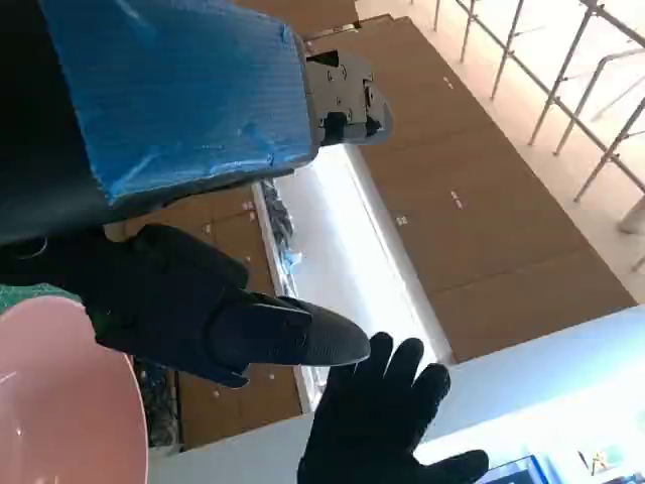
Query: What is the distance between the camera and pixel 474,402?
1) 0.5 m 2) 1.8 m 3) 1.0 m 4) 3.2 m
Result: 3) 1.0 m
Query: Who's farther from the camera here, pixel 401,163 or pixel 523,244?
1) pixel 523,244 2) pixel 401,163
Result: 2) pixel 401,163
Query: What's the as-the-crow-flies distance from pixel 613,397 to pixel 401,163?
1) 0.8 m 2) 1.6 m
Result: 2) 1.6 m
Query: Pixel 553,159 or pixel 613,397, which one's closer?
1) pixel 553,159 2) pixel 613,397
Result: 2) pixel 613,397
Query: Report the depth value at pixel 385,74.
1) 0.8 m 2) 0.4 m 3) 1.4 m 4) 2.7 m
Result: 4) 2.7 m
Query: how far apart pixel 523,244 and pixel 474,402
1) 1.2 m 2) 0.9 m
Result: 1) 1.2 m
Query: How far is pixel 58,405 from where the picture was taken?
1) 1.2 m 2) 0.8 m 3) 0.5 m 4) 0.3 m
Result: 4) 0.3 m
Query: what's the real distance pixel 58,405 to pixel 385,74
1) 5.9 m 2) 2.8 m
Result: 2) 2.8 m
